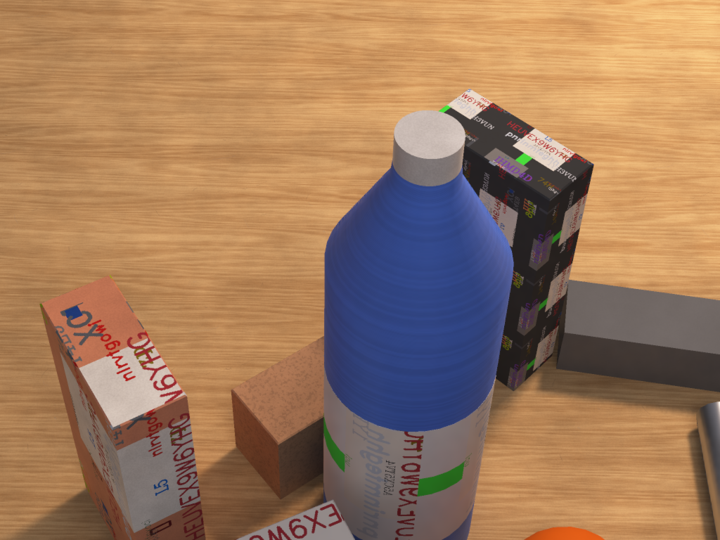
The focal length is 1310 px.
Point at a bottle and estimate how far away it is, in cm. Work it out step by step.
Location: (412, 341)
Opposite edges: (324, 324), (503, 325)
Size in pixels = √((503 - 324)² + (325 - 324)²) = 179 px
Actual size ≈ 8.5 cm
Distance from the camera = focal length · actual size / size in pixels = 1310 · 8.5 / 179 = 62.2 cm
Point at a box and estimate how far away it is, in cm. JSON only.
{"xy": [124, 416], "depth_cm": 61.4}
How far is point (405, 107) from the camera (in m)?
1.023
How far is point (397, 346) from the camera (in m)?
0.587
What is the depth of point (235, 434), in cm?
80.1
